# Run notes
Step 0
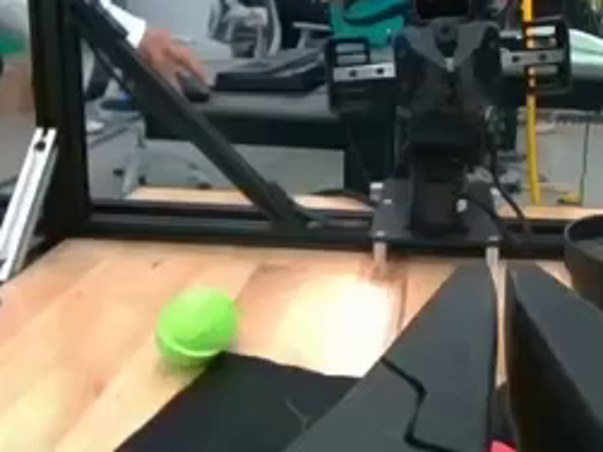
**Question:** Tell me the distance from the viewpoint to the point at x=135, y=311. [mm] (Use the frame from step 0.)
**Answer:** 638 millimeters.

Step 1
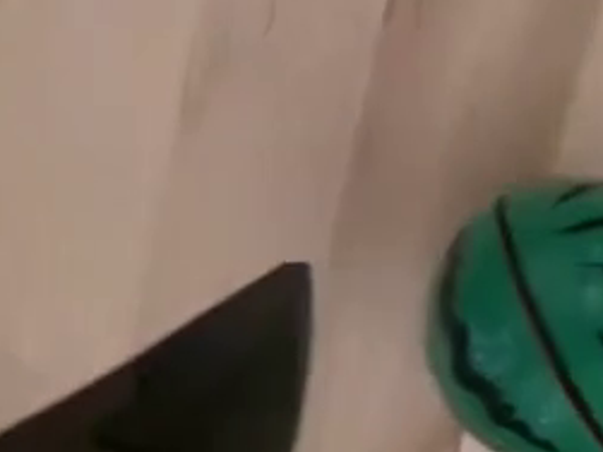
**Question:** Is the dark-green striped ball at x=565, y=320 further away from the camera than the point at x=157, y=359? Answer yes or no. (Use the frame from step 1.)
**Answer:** Yes.

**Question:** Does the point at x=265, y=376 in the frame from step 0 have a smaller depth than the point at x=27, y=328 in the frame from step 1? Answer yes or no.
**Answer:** No.

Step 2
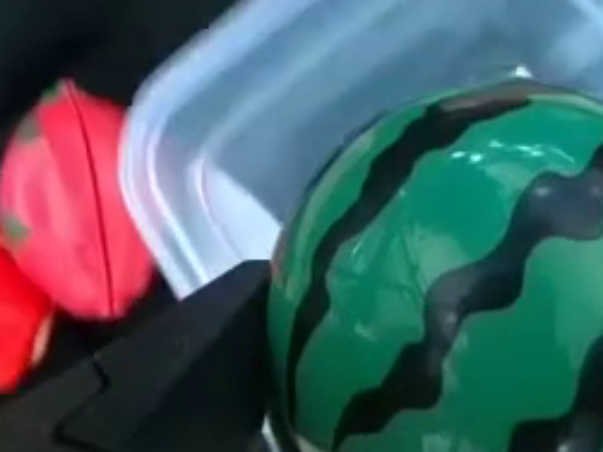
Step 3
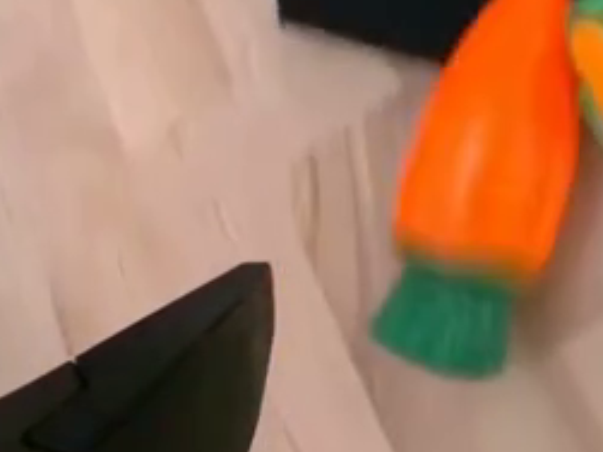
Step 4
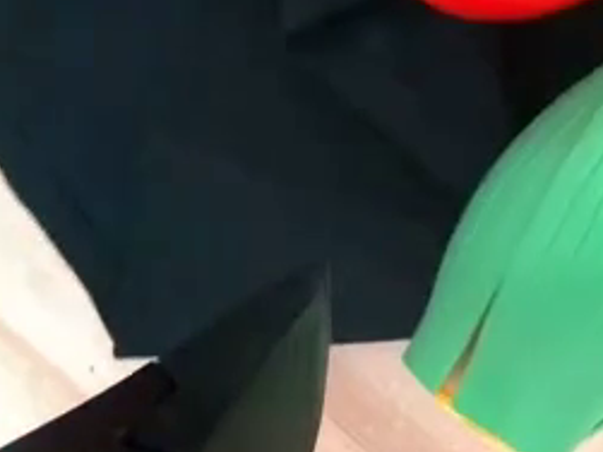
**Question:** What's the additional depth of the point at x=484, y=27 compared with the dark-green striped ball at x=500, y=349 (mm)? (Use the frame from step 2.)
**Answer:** 128 millimeters.

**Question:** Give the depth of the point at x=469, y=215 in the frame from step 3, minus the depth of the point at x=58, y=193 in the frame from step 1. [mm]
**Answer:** -53 millimeters.

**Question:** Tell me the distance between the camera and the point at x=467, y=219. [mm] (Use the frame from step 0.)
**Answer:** 741 millimeters.

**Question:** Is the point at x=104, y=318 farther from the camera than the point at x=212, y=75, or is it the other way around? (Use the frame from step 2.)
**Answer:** The point at x=104, y=318.

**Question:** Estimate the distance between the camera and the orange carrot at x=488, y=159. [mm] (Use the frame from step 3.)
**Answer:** 158 millimeters.

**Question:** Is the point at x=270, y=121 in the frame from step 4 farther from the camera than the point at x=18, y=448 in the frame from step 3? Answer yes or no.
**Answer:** Yes.

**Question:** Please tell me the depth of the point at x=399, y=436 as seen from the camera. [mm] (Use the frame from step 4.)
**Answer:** 196 millimeters.

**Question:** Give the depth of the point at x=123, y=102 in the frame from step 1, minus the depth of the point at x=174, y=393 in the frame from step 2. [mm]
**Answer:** 130 millimeters.

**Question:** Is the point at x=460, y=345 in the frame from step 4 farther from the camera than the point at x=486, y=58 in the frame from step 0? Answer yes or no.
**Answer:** No.

